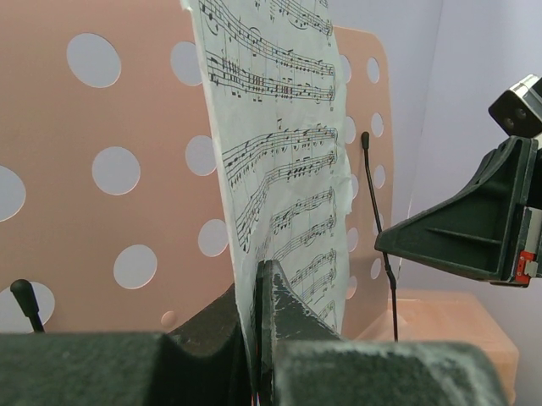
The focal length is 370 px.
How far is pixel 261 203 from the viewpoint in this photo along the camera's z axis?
12.3cm

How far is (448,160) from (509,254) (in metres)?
0.68

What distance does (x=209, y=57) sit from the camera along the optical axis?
0.09 metres

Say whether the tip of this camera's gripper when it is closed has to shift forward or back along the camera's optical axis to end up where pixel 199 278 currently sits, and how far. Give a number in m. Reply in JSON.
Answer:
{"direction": "forward", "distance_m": 0.033}

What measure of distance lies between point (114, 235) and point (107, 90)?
0.06 metres

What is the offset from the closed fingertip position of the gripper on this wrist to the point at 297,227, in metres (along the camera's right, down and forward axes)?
(0.015, -0.015, 0.015)

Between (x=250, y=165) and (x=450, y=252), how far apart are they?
0.20 meters

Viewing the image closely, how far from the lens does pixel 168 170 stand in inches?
6.43

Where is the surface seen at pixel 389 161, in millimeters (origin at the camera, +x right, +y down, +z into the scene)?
(105, -36, 319)

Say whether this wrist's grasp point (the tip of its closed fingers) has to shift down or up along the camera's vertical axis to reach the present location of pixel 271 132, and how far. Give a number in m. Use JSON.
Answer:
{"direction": "up", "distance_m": 0.052}

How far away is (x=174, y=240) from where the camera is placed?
16.9 centimetres

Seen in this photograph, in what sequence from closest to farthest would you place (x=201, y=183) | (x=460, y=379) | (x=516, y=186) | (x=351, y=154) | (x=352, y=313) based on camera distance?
(x=460, y=379) < (x=201, y=183) < (x=516, y=186) < (x=351, y=154) < (x=352, y=313)

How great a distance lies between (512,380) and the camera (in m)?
0.62

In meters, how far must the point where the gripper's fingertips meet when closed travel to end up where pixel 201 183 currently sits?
0.06

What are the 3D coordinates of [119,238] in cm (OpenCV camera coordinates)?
(-6.2, 1.4, 15.1)

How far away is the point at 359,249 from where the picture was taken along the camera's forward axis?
0.30 metres

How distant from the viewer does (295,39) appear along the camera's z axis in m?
0.14

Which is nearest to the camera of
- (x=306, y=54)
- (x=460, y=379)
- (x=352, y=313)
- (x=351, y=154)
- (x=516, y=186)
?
(x=460, y=379)

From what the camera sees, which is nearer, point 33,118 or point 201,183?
point 33,118

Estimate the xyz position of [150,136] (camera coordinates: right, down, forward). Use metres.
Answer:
(-0.051, -0.028, 0.156)

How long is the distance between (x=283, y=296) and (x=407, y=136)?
88.4 centimetres

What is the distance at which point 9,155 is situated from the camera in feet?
0.40

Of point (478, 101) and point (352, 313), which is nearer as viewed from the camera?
point (352, 313)

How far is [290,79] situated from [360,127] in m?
0.15

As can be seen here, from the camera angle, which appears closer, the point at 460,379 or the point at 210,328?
the point at 460,379

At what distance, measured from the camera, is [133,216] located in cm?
15.4

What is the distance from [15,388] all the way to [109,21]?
14.2 centimetres
